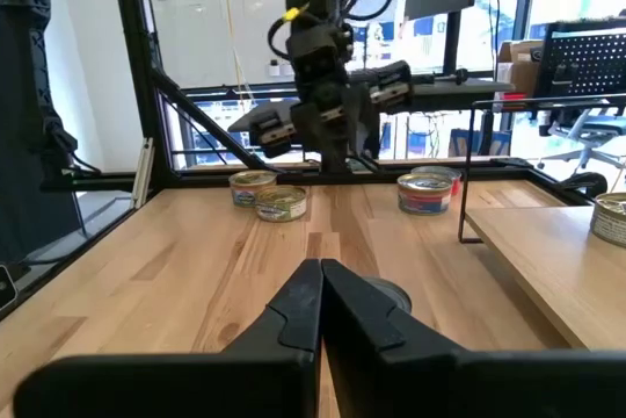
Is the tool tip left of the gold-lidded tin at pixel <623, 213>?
Yes.

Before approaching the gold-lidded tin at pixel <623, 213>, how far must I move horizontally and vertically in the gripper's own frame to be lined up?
Shift 0.316m right and 0.076m down.

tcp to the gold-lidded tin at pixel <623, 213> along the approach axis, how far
Estimated 0.247m.

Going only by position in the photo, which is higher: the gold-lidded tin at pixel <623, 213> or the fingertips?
The gold-lidded tin at pixel <623, 213> is higher in the photo.

